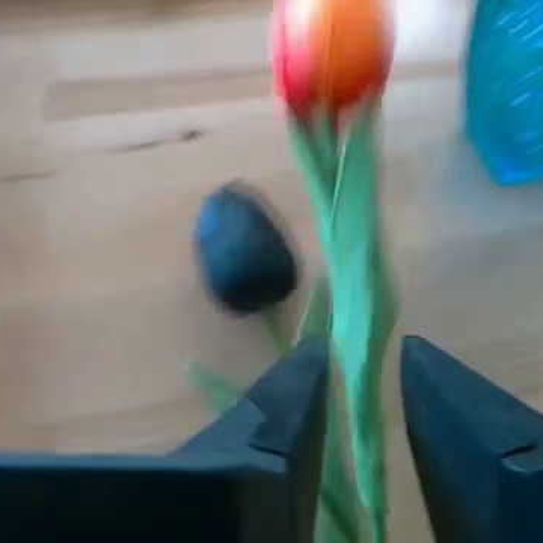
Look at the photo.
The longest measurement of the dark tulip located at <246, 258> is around 5 centimeters.
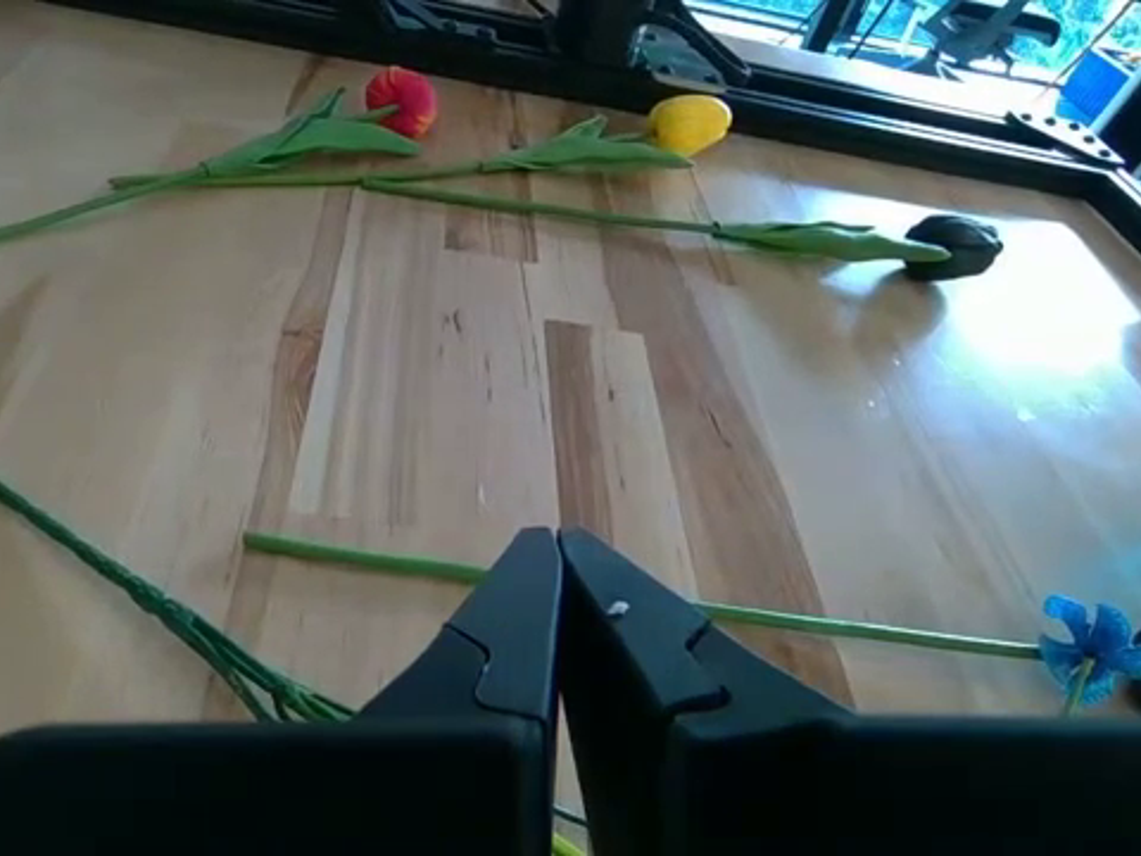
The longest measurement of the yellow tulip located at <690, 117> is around 5 centimeters.
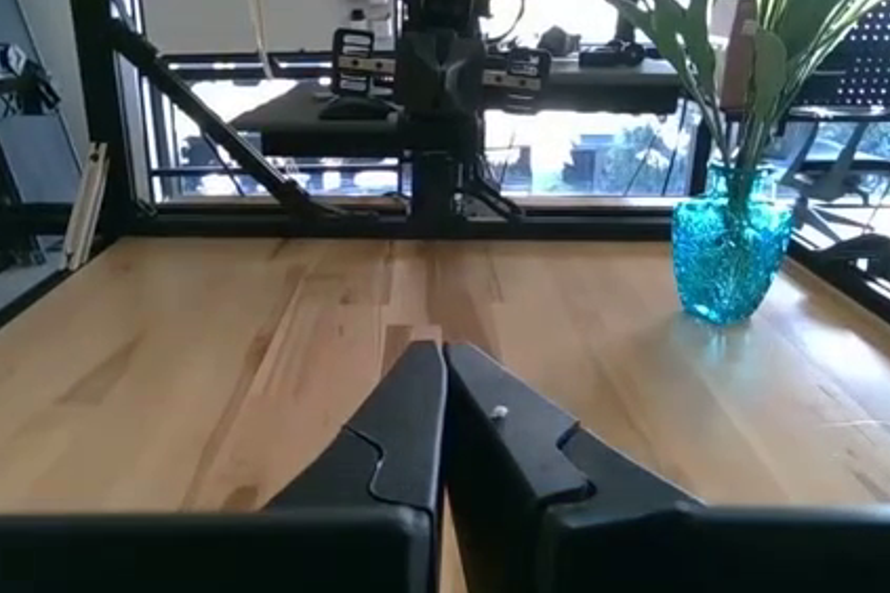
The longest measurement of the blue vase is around 12 centimeters.
